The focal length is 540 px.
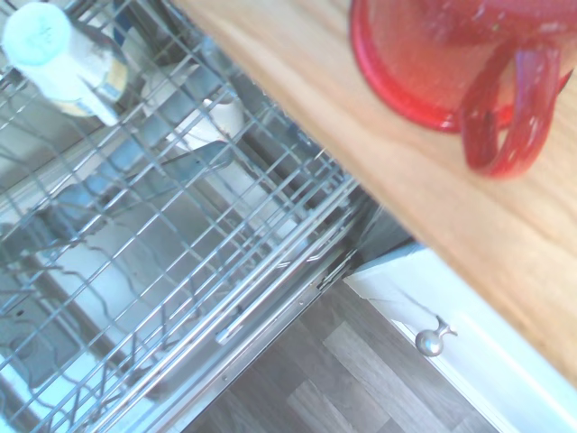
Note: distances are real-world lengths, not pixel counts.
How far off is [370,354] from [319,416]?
0.528 feet

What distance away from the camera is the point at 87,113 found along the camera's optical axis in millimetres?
504

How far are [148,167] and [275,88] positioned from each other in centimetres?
30.4

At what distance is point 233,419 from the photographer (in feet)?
3.617

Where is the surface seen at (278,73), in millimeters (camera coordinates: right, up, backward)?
(-8, 61, -225)

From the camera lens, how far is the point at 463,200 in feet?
0.712

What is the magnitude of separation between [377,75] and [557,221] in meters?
0.092

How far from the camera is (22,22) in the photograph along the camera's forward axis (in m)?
0.447

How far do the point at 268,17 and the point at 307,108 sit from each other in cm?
4.2

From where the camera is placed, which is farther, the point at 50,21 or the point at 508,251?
the point at 50,21

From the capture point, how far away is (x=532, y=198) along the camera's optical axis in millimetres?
217

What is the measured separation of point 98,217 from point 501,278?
0.396 meters

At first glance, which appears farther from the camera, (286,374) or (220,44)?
(286,374)

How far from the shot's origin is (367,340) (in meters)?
1.111

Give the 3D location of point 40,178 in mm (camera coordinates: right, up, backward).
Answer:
(-393, 64, -836)

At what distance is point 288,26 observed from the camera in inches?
8.93

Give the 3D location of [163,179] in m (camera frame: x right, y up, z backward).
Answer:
(-0.131, 0.039, -0.534)

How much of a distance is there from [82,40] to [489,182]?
37.5 centimetres

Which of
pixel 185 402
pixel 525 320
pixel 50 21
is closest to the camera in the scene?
pixel 525 320

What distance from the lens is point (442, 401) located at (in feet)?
3.600

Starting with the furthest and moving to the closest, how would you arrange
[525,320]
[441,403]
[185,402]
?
[441,403] > [185,402] > [525,320]

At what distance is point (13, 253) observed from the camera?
1.754 ft

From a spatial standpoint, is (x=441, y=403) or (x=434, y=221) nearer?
(x=434, y=221)
